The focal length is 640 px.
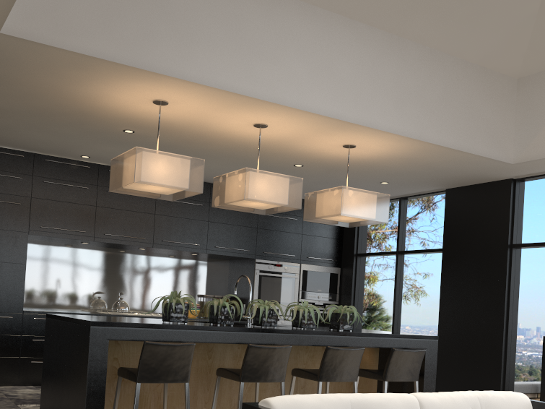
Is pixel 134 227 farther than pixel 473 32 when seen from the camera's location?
Yes

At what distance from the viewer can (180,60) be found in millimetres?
4483

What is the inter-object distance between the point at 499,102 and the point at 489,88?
177mm

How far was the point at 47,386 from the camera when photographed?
464cm

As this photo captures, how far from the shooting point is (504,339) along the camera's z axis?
665 centimetres

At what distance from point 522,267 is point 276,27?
12.1ft

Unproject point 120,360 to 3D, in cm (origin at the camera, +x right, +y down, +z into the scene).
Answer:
(-113, 114, 457)

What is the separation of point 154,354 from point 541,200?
452 cm

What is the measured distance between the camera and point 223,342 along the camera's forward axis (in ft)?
14.5

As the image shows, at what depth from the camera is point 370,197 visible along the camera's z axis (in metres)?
5.69

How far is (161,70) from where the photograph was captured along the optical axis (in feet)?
14.4

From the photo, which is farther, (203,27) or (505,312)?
(505,312)

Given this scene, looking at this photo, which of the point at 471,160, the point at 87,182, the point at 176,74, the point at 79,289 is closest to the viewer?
the point at 176,74

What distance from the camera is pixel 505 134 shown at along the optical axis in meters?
6.30

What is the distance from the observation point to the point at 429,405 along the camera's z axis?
344cm

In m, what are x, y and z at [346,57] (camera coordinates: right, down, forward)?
(0.58, -1.15, 5.30)

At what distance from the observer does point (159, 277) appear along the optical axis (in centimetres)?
823

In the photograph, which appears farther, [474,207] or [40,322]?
[474,207]

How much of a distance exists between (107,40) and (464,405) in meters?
3.13

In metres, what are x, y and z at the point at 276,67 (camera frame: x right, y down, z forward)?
(0.02, -1.00, 4.91)

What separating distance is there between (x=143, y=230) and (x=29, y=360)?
195 centimetres

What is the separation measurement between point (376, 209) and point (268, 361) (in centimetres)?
188

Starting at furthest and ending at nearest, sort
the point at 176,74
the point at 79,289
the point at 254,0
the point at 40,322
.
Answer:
the point at 79,289 > the point at 40,322 > the point at 254,0 > the point at 176,74
